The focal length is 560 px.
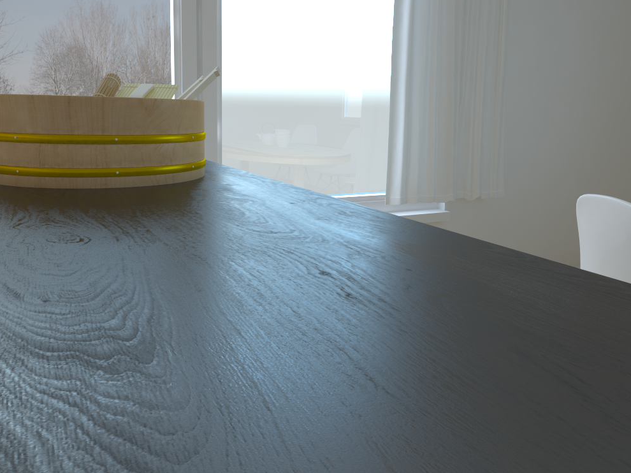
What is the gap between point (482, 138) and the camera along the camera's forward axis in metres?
3.00

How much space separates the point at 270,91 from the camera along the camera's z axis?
2.59 metres

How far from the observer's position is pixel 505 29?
2.96 metres

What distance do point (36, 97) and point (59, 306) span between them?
22.5 inches

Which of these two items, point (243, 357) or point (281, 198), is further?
point (281, 198)

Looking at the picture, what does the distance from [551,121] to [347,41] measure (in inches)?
57.5

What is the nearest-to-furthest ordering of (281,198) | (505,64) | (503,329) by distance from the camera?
(503,329), (281,198), (505,64)

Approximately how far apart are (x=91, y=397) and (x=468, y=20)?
116 inches

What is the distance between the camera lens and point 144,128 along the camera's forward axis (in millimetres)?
867

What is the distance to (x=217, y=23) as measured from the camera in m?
2.39

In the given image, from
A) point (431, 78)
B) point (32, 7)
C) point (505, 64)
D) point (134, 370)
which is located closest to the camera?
point (134, 370)

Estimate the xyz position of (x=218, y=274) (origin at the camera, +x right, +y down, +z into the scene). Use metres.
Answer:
(-0.07, 0.03, 0.43)

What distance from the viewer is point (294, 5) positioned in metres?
2.55

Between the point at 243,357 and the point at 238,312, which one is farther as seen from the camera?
the point at 238,312

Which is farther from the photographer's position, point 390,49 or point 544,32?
point 544,32

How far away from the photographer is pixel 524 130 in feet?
10.8

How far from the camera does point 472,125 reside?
2975 mm

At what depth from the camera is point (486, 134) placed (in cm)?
305

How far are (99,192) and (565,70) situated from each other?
3257 mm

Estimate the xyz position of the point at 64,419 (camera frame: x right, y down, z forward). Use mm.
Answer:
(-101, 74, 232)

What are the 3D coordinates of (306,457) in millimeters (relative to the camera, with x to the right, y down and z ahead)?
(-3, 81, 212)

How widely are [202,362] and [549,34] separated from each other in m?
3.50

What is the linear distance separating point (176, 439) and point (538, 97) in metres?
3.48
